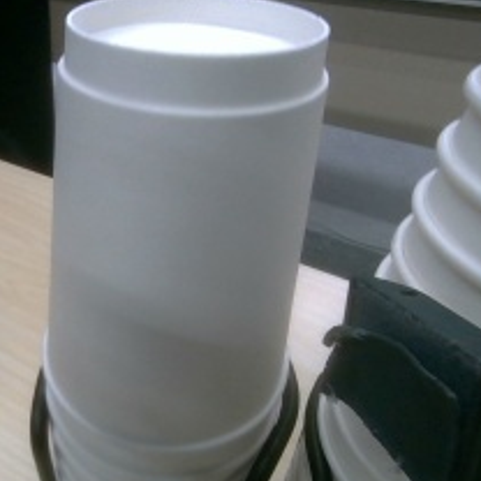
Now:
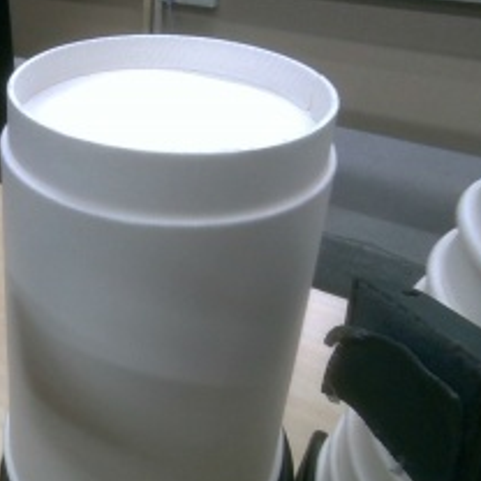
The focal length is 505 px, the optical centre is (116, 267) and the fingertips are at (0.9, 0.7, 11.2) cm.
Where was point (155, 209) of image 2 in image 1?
[182, 102]
